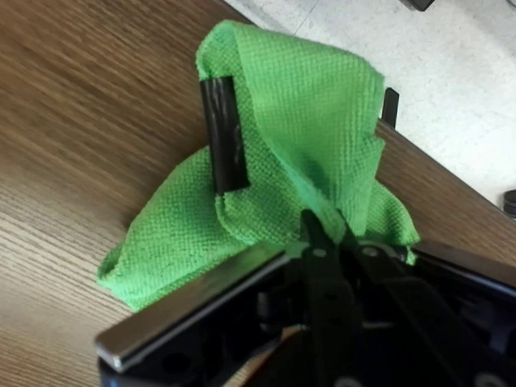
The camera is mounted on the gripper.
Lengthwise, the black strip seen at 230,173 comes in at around 2 inches.
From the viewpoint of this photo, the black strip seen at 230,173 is 7 inches away.
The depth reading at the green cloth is 7 inches.
